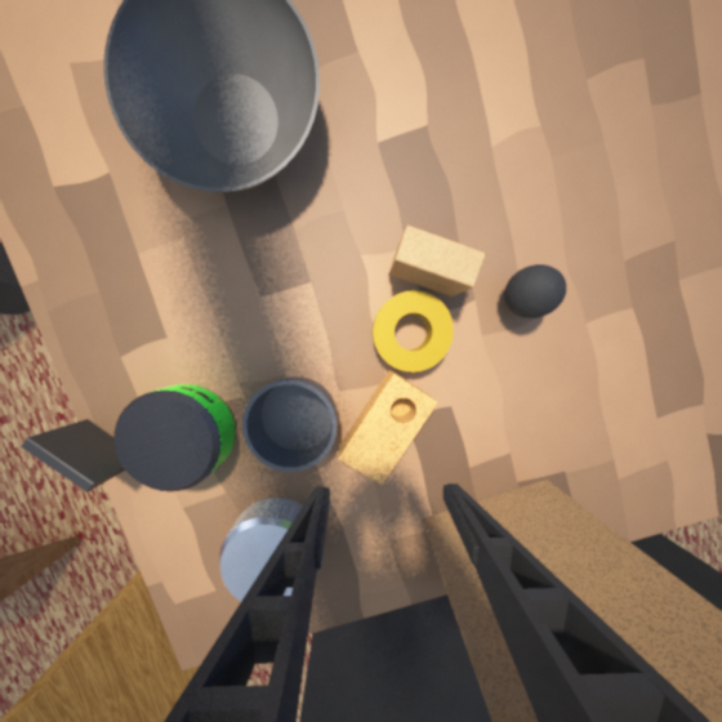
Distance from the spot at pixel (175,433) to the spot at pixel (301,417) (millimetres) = 97
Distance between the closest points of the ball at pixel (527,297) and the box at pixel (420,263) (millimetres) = 35
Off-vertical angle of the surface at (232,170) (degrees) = 56
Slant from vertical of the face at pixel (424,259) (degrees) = 90
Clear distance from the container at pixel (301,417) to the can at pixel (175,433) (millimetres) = 19
